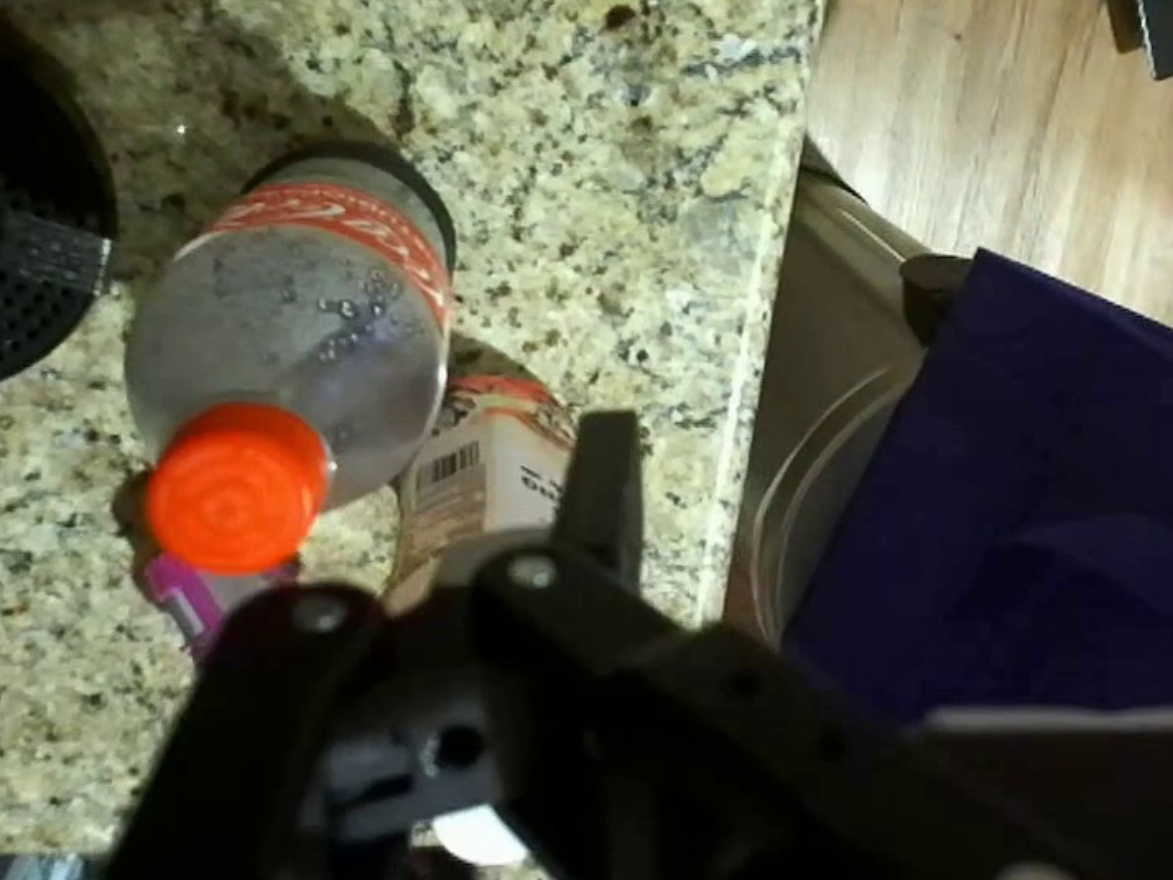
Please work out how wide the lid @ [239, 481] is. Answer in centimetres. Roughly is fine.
Best guess: 3 cm.

